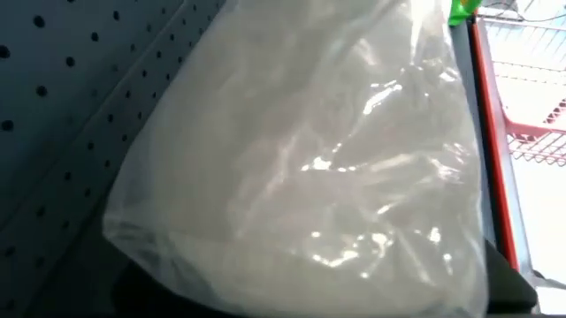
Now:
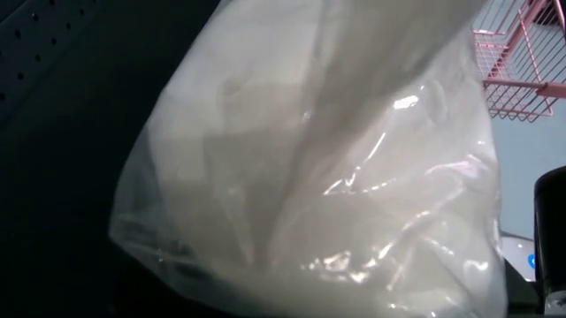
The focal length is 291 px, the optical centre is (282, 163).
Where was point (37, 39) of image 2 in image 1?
[143, 103]
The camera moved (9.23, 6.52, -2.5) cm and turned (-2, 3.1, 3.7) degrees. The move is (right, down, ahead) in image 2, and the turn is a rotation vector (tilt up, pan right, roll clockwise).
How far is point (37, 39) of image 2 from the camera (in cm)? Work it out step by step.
Same point in image 1: (143, 103)
Lens distortion: small
With the camera's turn undone = (143, 103) rotated by (2, -3.1, -3.7) degrees = (118, 100)
Parallax in x = 118 - 37 = 81 px
Pixels from centre = 118 - 282 = -164 px
Depth = (focal length × move right - pixels from centre × move ahead) / parallax = (291 × 9.23 - (-164) × (-2.5)) / 81 = (2685.93 - 410) / 81 = 2275.93 / 81 = 28.1 cm
